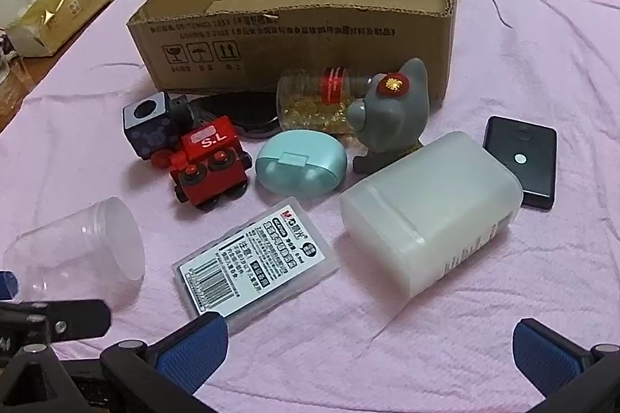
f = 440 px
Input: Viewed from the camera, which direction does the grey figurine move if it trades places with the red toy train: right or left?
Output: left
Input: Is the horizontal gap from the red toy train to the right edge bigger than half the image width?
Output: yes
